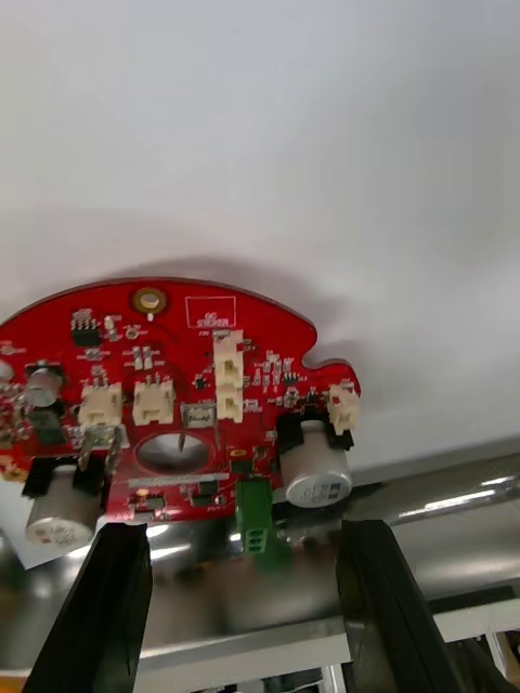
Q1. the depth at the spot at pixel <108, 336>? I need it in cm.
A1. 8.4 centimeters.

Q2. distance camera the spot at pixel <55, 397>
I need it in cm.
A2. 8.8 centimeters.

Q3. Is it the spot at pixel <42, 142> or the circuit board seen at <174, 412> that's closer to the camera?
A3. The spot at pixel <42, 142>.

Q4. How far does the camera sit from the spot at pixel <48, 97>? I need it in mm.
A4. 74 millimeters.

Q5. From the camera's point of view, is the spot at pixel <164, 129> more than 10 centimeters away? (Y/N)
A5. N.

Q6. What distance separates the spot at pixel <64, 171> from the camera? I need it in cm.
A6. 8.0 centimeters.

